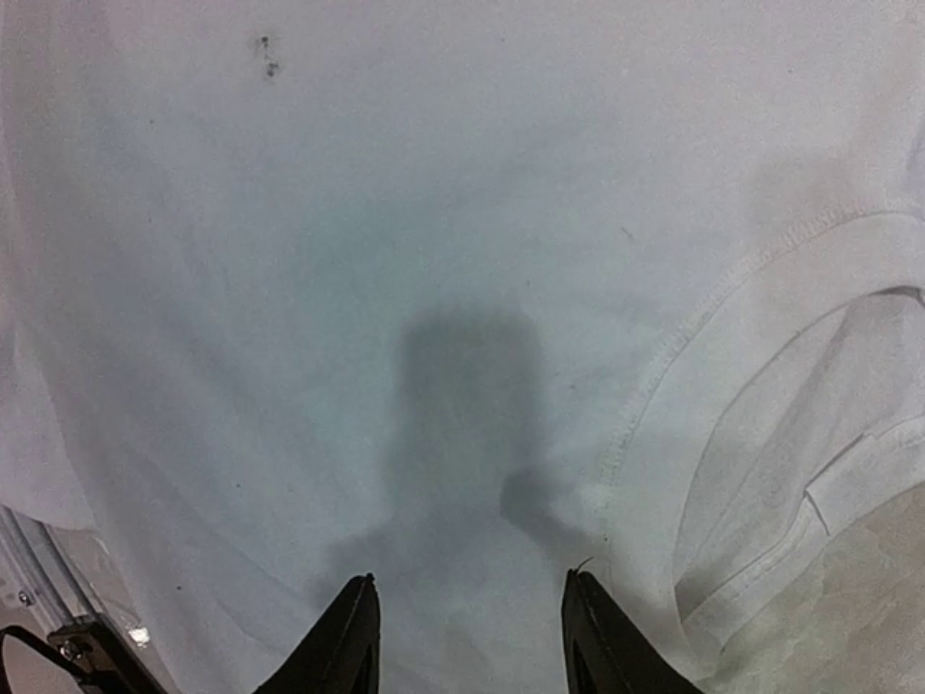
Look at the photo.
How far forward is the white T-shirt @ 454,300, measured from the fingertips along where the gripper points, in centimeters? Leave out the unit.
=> 6.6
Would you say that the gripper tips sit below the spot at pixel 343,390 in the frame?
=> yes
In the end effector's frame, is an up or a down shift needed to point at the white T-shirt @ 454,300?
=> up
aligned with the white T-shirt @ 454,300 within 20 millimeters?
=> no
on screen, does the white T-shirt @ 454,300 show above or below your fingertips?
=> above
